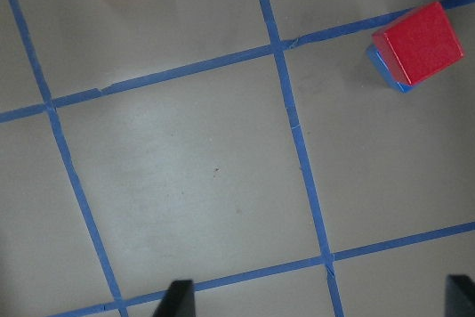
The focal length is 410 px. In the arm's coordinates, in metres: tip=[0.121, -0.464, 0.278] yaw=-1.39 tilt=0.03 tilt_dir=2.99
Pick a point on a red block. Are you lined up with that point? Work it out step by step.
Red block: at (418, 44)
Spot straight below the gripper: (300, 154)
Offset right in the picture: about 0.093 m
Offset up in the picture: about 0.105 m
Picture right, in the arm's axes = (cos(yaw), sin(yaw)) = (cos(-1.39), sin(-1.39)) = (0.180, -0.984)
Picture up, in the arm's axes = (-sin(yaw), cos(yaw)) = (0.984, 0.180)
Move = offset right * picture right + offset up * picture up = 0.093 * (0.180, -0.984) + 0.105 * (0.984, 0.180) = (0.120, -0.073) m
New position = tip + move = (0.121, -0.464) + (0.120, -0.073) = (0.241, -0.537) m
Length of the move = sqrt(0.120^2 + (-0.073)^2) = 0.140 m
Lined up (within 0.02 m)? 0.140 >= 0.02, so no
